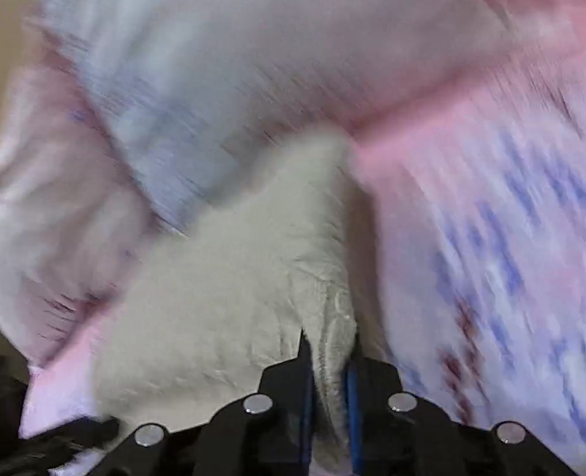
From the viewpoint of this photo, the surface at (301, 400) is 0.076 m away.
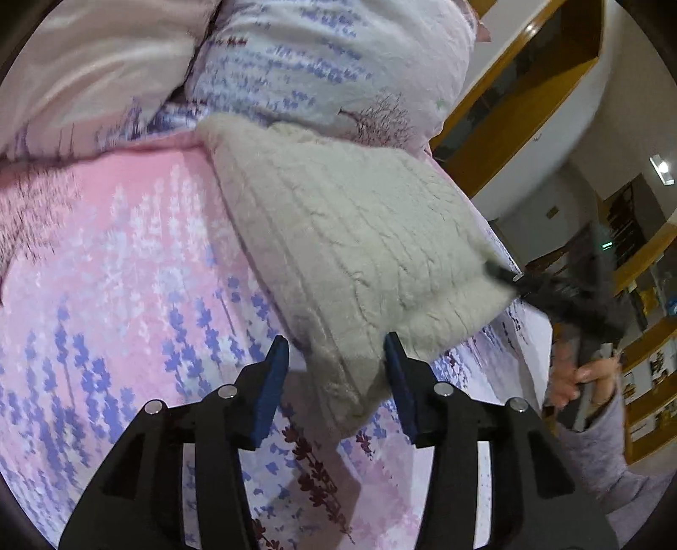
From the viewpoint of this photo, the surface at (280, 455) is 0.102 m away.
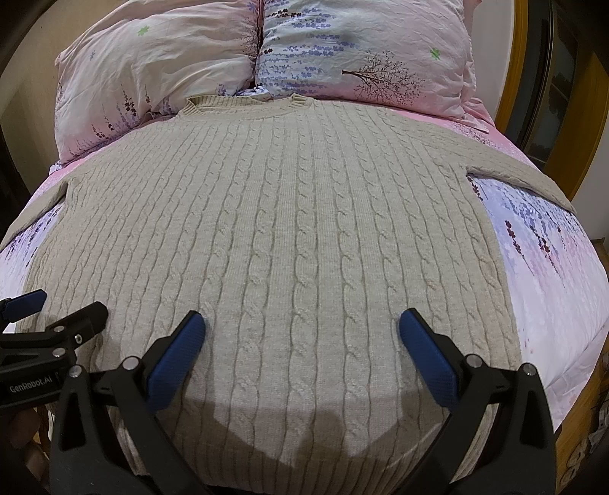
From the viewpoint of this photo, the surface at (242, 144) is 0.212 m away.
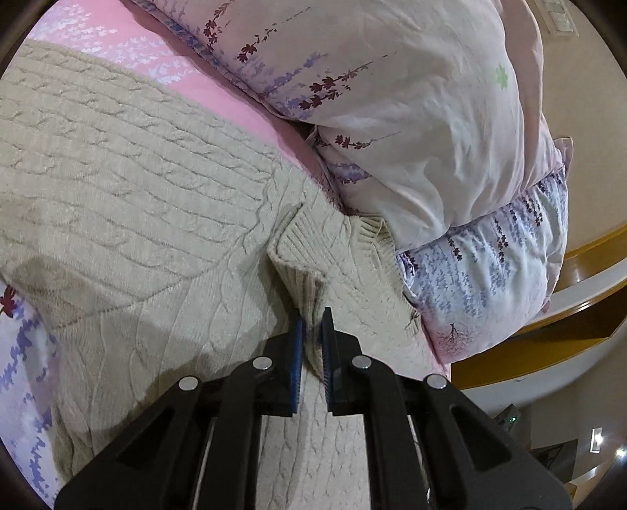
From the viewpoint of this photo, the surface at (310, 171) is 0.198 m away.
